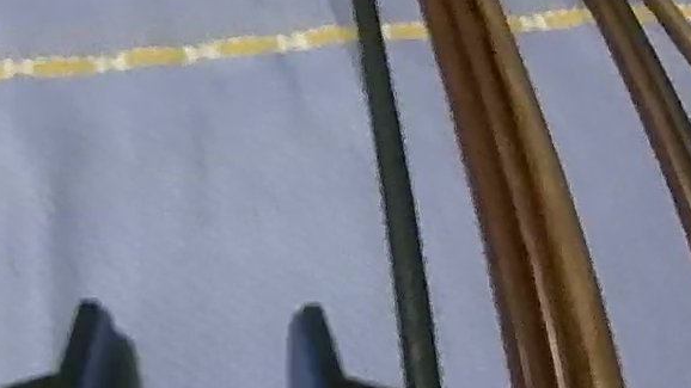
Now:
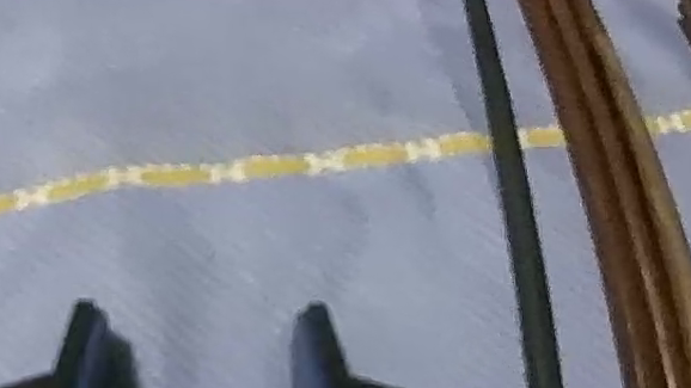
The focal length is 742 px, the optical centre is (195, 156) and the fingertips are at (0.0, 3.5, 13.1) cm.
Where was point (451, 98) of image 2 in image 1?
out of view
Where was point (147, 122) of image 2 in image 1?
[42, 21]
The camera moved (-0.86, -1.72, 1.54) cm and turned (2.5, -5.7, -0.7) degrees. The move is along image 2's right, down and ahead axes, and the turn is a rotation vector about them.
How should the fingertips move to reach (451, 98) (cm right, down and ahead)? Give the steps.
In image 1: out of view, so can't triangulate
Estimated depth ≈ 15.5 cm
Right of the camera ≈ 5.6 cm
Down from the camera ≈ -1.3 cm
Offset = (right, down, depth) − fingertips = (5.6, -1.3, 15.5) − (0.0, 3.5, 13.1) = (5.6, -4.8, 2.4) cm
Would the fingertips close on that exact spot? no
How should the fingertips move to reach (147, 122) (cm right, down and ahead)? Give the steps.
In image 1: (42, 21)
Lens distortion: small
With the camera's turn undone = (42, 21) rotated by (-2.5, 5.7, 0.7) degrees = (120, 55)
Shift in y = 55 − 122 = -67 px
Pixels from centre = 55 − 156 = -101 px
Depth = (focal length × move down − pixels from centre × move ahead) ÷ shift = (742 × (-1.72) − (-101) × 1.54) ÷ (-67) = (-1276.24 − (-155.54)) ÷ (-67) = -1120.7 ÷ (-67) = 16.7 cm
Right of the camera = (x − centre x) × depth ÷ focal length = (147 − 195) × 16.7 ÷ 742 = -1.1 cm
Down from the camera = (y − centre y) × depth ÷ focal length = (122 − 156) × 16.7 ÷ 742 = -0.8 cm
Offset = (right, down, depth) − fingertips = (-1.1, -0.8, 16.7) − (0.0, 3.5, 13.1) = (-1.1, -4.3, 3.6) cm
Would the fingertips close on that exact spot? no
